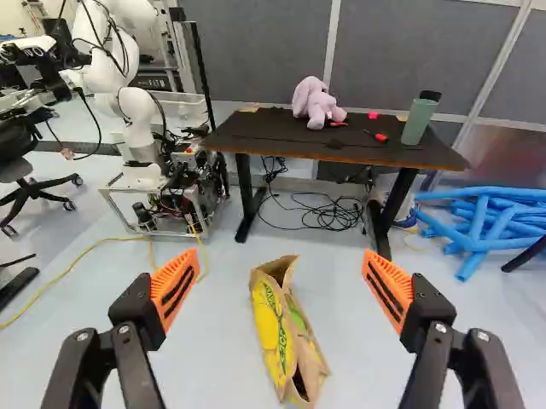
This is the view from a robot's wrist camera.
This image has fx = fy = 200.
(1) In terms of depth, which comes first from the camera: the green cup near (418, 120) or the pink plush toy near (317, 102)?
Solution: green cup
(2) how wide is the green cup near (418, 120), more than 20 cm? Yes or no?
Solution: No.
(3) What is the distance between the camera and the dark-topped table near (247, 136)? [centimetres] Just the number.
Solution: 94.7
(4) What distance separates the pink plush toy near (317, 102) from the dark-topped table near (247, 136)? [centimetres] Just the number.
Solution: 38.4
